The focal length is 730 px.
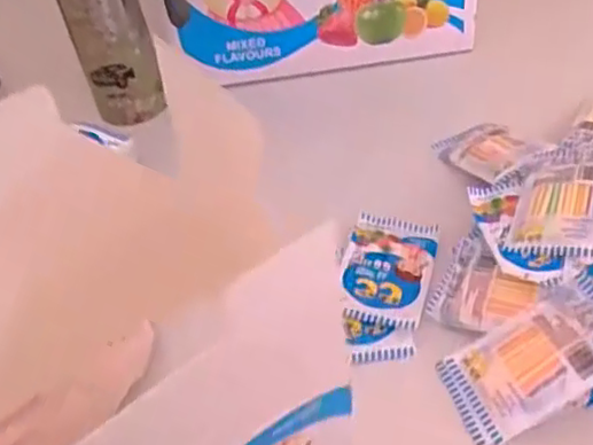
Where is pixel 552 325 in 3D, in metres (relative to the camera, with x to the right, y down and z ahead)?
(0.157, 0.063, 0.441)

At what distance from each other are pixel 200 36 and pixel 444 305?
35.9cm

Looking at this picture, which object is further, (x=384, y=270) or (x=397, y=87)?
(x=397, y=87)

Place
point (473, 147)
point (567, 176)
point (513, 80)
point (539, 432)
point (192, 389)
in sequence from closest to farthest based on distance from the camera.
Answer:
1. point (192, 389)
2. point (539, 432)
3. point (567, 176)
4. point (473, 147)
5. point (513, 80)

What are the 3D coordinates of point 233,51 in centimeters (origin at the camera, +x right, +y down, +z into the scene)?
(-6.0, -16.3, 70.0)

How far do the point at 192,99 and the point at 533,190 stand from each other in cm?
35.2

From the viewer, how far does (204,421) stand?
0.748 feet

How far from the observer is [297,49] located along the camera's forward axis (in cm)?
70.2

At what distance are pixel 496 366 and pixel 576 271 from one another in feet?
0.26

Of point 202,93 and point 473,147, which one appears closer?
point 473,147

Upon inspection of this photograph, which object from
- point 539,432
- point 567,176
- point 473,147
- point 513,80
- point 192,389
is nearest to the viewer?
point 192,389

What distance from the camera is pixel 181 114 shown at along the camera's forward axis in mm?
717

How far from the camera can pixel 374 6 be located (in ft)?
2.23

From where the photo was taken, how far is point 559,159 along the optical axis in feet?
1.72

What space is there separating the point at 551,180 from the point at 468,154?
0.10 meters

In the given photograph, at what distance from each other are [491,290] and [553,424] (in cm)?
9.8

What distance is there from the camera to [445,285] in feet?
1.63

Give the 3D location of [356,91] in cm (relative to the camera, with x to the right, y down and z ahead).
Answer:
(5.8, -12.8, 71.1)

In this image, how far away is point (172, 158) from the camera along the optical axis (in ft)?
2.36

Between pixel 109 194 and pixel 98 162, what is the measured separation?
18 millimetres

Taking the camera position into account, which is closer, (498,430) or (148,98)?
(498,430)

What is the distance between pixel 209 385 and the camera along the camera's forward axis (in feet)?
0.75

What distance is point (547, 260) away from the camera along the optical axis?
1.534 ft
